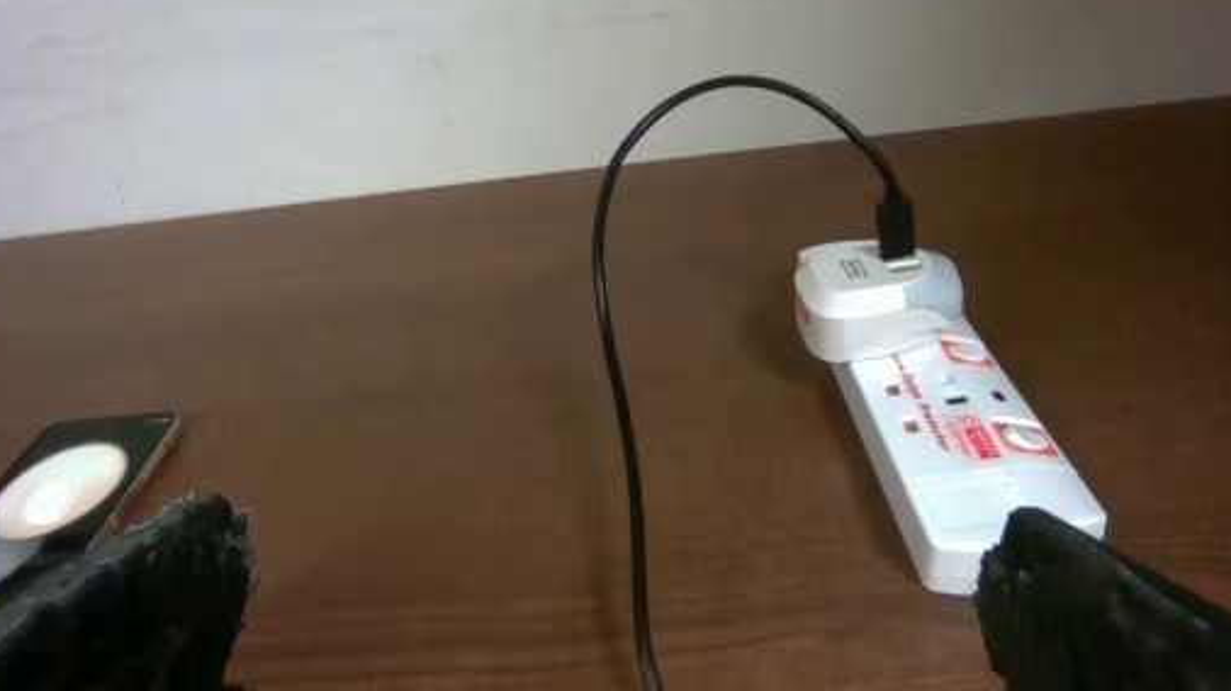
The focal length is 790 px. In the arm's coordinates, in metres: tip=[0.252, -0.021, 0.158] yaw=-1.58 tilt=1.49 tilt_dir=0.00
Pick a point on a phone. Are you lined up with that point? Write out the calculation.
Phone: pixel (49, 509)
Going straight down, the gripper lands: below the picture
Gap right in the picture ≈ -0.273 m
Gap up in the picture ≈ 0.176 m
Picture right, in the arm's axes = (cos(yaw), sin(yaw)) = (cos(-1.58), sin(-1.58)) = (-0.009, -1.000)
Picture up, in the arm's axes = (-sin(yaw), cos(yaw)) = (1.000, -0.009)
Move = gap right × picture right + gap up × picture up = -0.273 × (-0.009, -1.000) + 0.176 × (1.000, -0.009) = (0.178, 0.271) m
Target = tip + move = (0.252, -0.021) + (0.178, 0.271) = (0.430, 0.250) m
Length of the move = √(0.178² + 0.271²) = 0.324 m
Lined up (within 0.02 m)? 0.324 ≥ 0.02, so no
